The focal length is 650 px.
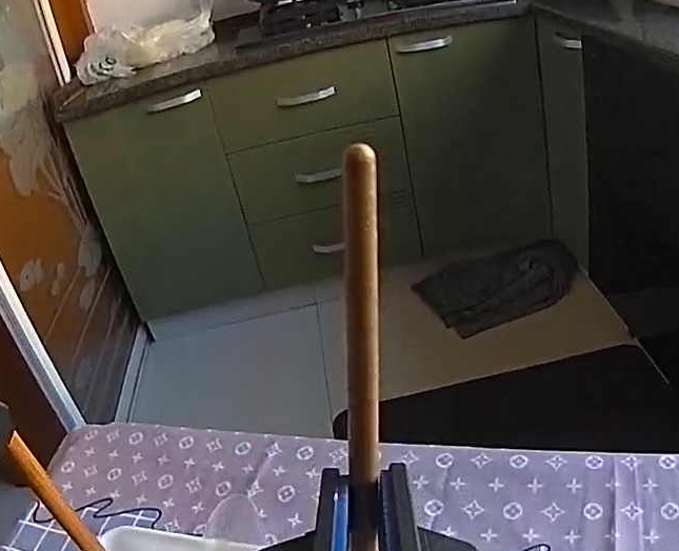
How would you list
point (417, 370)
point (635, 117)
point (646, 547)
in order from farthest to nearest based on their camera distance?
1. point (417, 370)
2. point (635, 117)
3. point (646, 547)

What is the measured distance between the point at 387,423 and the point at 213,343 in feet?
2.14

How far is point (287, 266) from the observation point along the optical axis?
1859 mm

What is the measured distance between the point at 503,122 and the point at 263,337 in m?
0.91

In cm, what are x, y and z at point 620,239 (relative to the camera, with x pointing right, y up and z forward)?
(64.4, 9.3, 139.6)

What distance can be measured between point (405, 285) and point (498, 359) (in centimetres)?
44.8

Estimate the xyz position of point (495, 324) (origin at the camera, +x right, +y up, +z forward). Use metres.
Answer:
(0.417, -0.128, 1.702)

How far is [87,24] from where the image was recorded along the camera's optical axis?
1890 mm

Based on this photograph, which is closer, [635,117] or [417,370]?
[635,117]

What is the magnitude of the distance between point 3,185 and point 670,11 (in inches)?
59.05

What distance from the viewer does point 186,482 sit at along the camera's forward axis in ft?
1.51

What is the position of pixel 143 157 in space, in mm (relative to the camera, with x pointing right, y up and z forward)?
(-514, 318, 1642)

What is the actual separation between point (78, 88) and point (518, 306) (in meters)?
1.36

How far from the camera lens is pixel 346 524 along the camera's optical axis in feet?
0.33

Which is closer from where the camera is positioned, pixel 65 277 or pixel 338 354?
pixel 65 277

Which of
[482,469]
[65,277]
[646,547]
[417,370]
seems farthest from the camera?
[417,370]

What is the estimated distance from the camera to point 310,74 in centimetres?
157.7

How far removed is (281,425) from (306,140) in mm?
728

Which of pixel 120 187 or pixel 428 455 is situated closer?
pixel 428 455

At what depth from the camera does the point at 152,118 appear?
1589mm

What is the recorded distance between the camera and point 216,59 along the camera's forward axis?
1.56 meters

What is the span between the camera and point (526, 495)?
38.7cm

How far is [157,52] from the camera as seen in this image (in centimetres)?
170.1
